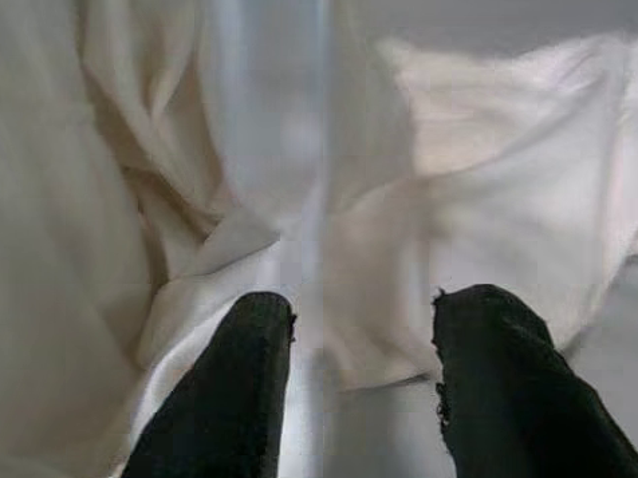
* **sensor-to-point at (597, 431) distance:** 0.062 meters
* **range to the point at (542, 378):** 0.068 meters
* **farther from lens, the point at (460, 299) or the point at (148, 430):** the point at (460, 299)
* **the point at (512, 343) observed depth:** 0.075 meters
